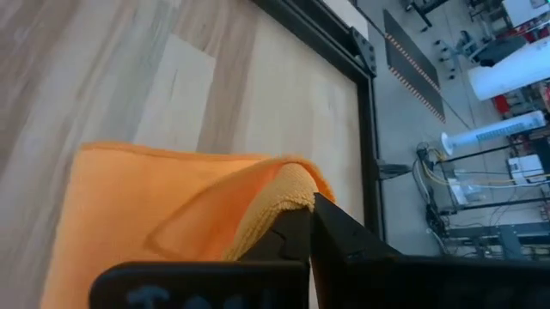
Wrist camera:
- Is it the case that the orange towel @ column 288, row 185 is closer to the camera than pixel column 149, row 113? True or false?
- True
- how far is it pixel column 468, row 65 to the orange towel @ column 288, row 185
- About 578.3 cm apart.
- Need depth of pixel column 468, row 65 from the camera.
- Depth: 463.8 cm.
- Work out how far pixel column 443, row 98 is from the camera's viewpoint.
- Close to 384.3 cm.
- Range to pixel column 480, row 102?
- Roughly 514.0 cm.
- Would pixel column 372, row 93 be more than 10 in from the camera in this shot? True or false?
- True
